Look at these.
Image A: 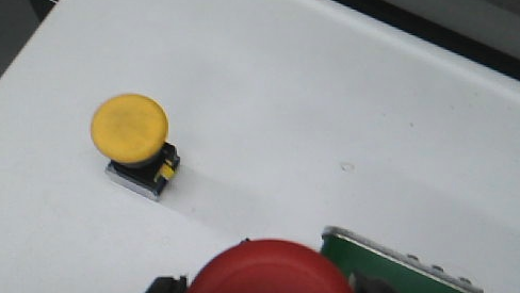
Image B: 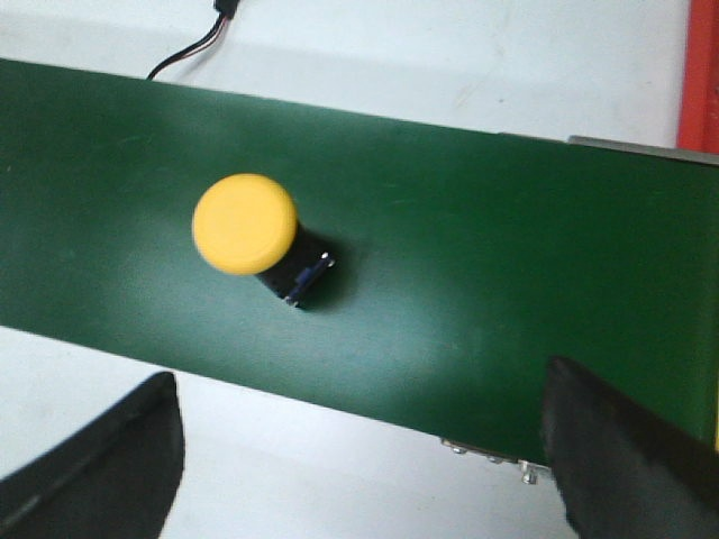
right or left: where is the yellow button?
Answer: left
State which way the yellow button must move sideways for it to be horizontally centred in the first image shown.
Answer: right
